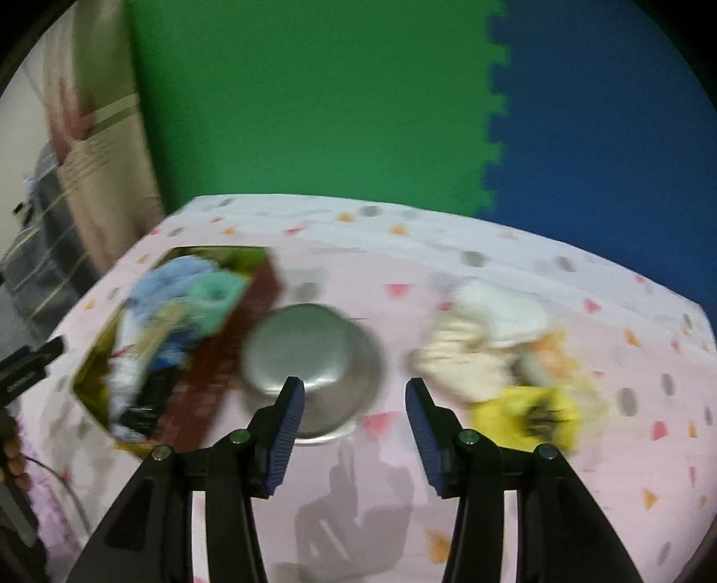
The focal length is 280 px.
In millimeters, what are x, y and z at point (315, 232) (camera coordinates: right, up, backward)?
(-53, 107, -374)

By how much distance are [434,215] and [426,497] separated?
1.157 ft

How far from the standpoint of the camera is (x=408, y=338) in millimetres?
243

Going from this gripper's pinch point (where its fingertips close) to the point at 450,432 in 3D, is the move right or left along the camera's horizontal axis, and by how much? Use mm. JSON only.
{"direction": "right", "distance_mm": 30}

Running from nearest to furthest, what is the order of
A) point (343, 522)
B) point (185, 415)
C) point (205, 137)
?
point (343, 522) < point (185, 415) < point (205, 137)

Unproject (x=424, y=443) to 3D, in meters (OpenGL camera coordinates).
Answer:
(0.025, -0.047, -0.086)

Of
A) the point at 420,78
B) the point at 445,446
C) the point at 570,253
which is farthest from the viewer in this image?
the point at 570,253

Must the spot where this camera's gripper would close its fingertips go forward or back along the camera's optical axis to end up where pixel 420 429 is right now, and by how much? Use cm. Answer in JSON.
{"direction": "back", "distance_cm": 3.6}

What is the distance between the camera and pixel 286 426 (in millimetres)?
90

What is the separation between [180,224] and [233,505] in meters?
0.571

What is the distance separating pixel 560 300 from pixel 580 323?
0.120 feet

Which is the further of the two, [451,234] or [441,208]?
[441,208]

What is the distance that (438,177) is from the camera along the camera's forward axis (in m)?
0.359

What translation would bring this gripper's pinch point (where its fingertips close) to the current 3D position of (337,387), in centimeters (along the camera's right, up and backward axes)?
(-1.2, -1.6, -5.2)

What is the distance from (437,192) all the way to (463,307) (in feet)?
0.813

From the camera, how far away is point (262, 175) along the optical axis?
47.2 centimetres

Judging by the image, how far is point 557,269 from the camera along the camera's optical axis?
28.1 cm

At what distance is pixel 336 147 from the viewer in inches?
15.09

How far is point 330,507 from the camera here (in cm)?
15.2

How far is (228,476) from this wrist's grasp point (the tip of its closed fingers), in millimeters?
80

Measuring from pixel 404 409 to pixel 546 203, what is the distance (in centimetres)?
34.7

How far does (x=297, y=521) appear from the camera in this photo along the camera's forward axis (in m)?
0.144

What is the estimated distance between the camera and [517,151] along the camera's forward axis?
0.279 meters

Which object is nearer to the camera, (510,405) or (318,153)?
(510,405)

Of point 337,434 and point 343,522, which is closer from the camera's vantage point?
point 343,522

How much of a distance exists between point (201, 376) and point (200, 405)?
0.078ft

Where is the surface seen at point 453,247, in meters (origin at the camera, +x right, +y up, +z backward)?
(0.126, 0.077, -0.324)
